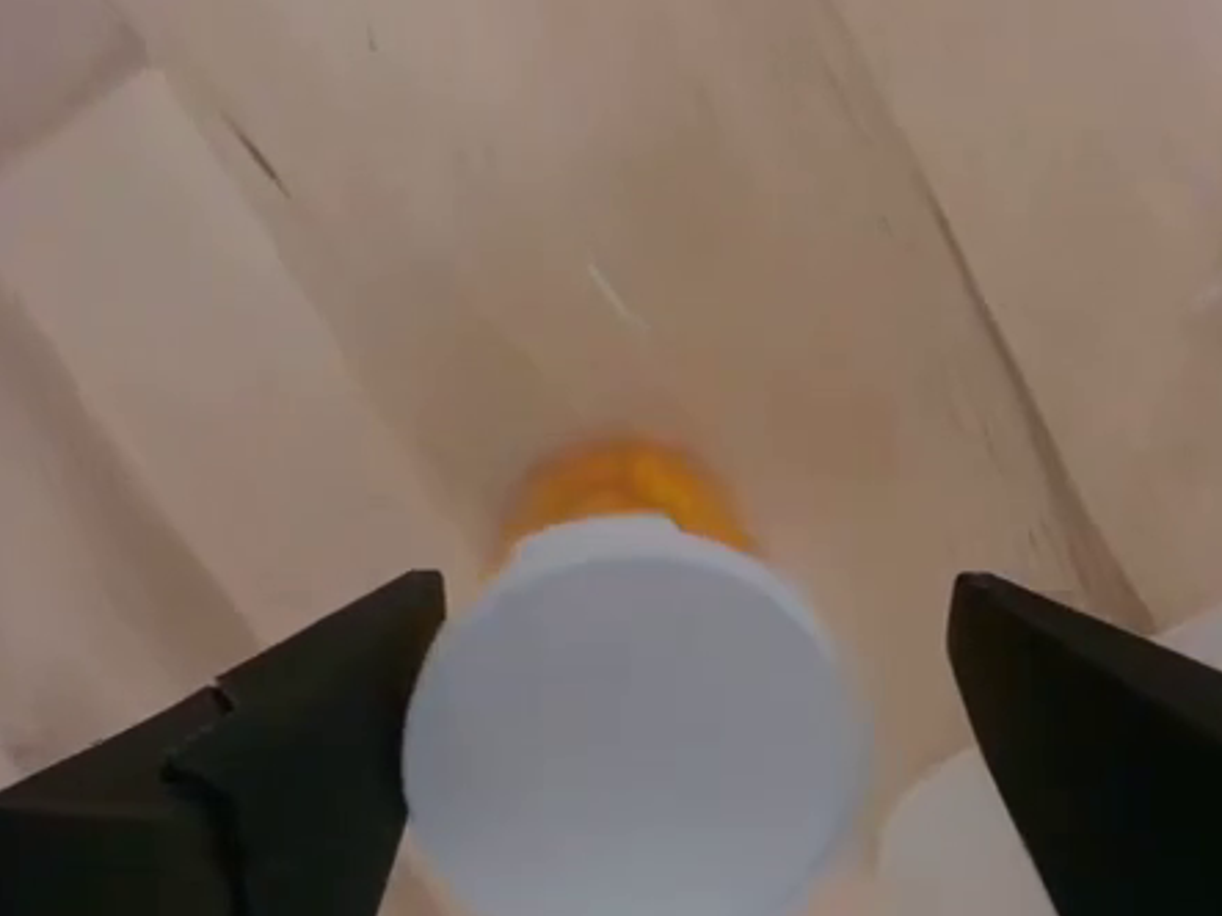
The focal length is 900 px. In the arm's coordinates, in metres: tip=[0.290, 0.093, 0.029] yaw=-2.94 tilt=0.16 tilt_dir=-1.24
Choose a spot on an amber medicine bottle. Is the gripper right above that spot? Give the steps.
Amber medicine bottle: at (633, 738)
Going straight down, the gripper lands at: (714, 605)
Gap right in the image ≈ -0.010 m
Gap up in the image ≈ 0.003 m
Image right, in the arm's axes = (cos(yaw), sin(yaw)) = (cos(-2.94), sin(-2.94)) = (-0.980, -0.200)
Image up, in the arm's axes = (-sin(yaw), cos(yaw)) = (0.200, -0.980)
Move = gap right * image right + gap up * image up = -0.010 * (-0.980, -0.200) + 0.003 * (0.200, -0.980) = (0.010, -0.001) m
Goal = tip + move = (0.290, 0.093) + (0.010, -0.001) = (0.300, 0.092) m
Distance to move = sqrt(0.010^2 + (-0.001)^2) = 0.010 m
Lined up (within 0.02 m)? 0.010 < 0.02, so yes
